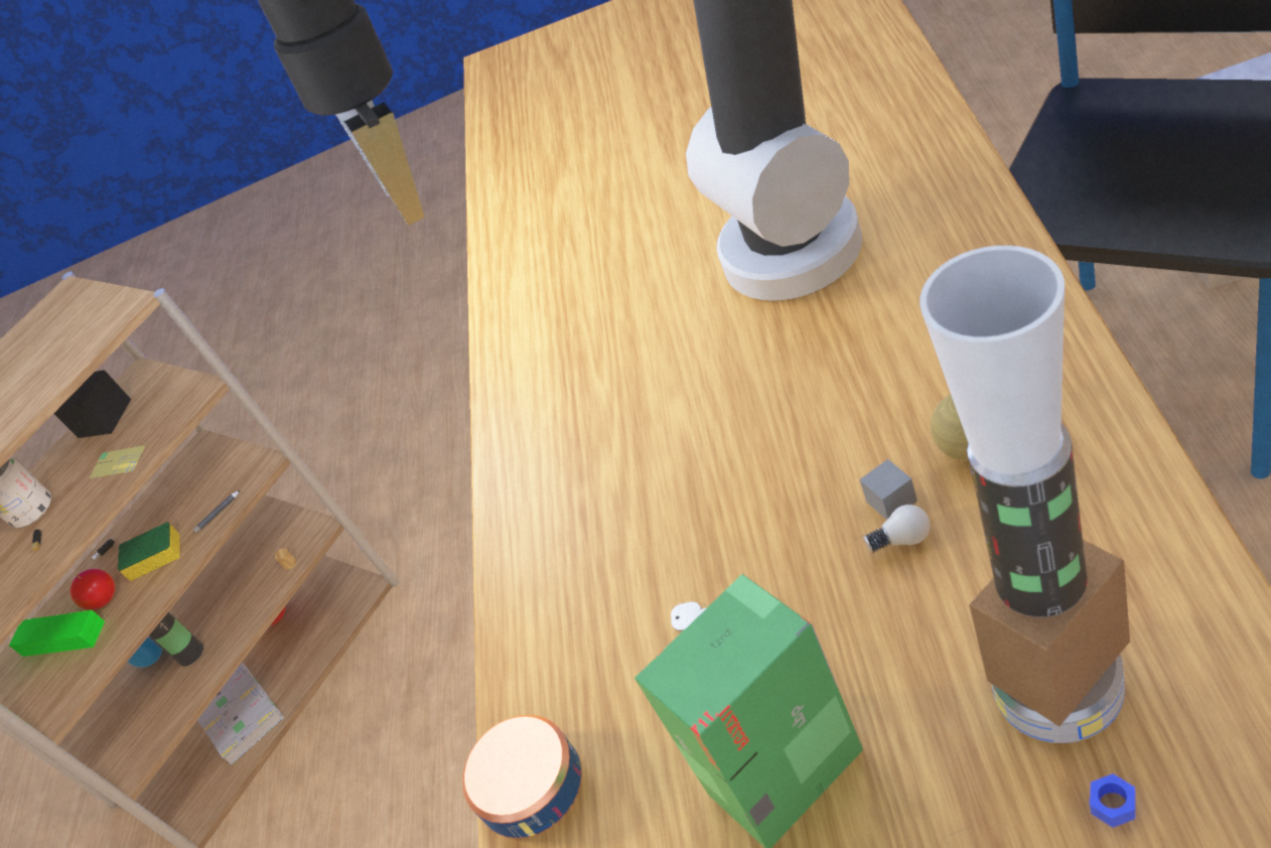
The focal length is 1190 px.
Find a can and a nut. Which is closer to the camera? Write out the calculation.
Can: pixel (1034, 533), depth ≈ 64.7 cm
Nut: pixel (1115, 787), depth ≈ 74.9 cm
Comparison: 64.7 < 74.9
Closer to the camera: can
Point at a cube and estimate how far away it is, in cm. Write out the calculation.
Position in the image: (888, 489)
Opposite edges: (869, 504), (907, 476)
Span in the image = sqrt((907 - 869)^2 + (504 - 476)^2) = 47 px
Actual span ≈ 3.8 cm
Depth = focal length * actual span / span in the image = 1190 * 3.8 / 47 = 96.2 cm
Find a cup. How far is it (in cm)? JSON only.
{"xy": [1006, 367], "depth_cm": 55.3}
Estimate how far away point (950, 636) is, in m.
0.866
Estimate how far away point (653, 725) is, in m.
0.898
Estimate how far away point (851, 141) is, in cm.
131.1
